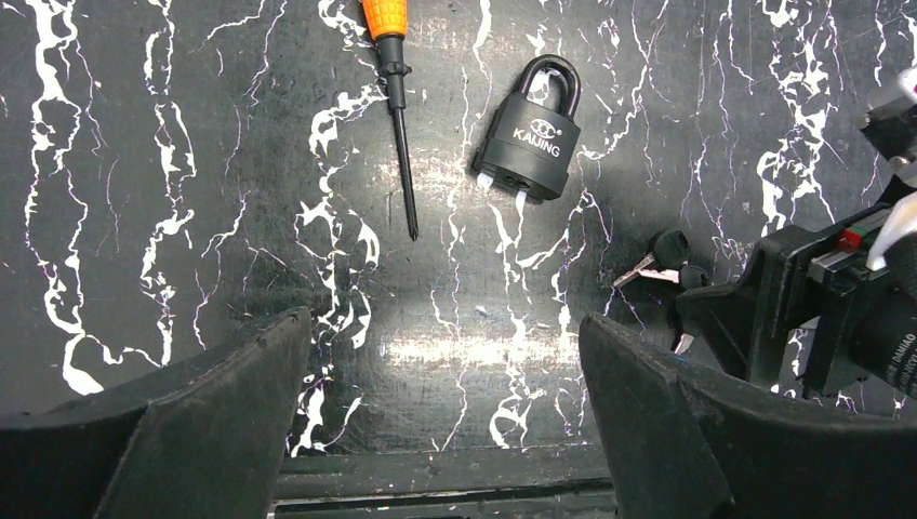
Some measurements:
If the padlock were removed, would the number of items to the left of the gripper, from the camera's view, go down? no
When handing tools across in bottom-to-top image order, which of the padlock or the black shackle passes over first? the padlock
